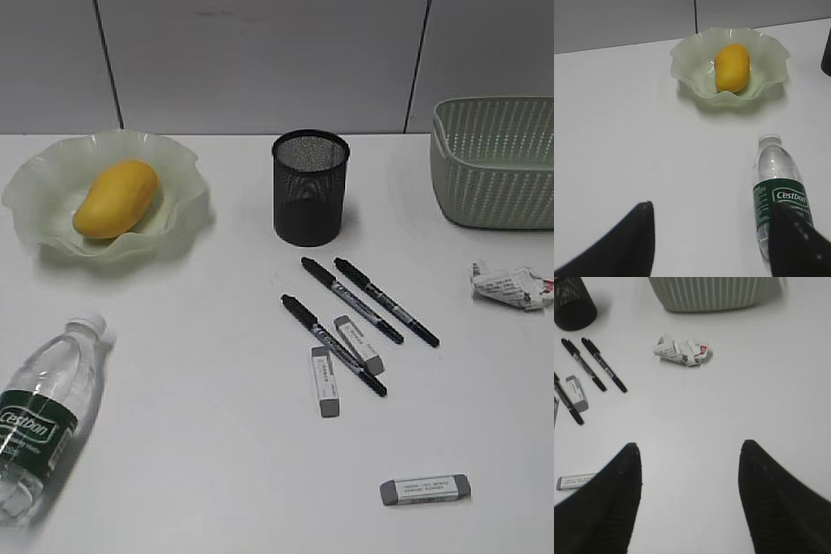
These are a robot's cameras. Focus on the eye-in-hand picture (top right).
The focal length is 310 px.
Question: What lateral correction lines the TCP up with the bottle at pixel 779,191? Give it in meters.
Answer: right 0.082

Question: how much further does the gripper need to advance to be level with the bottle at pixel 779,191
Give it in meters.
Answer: 0.209

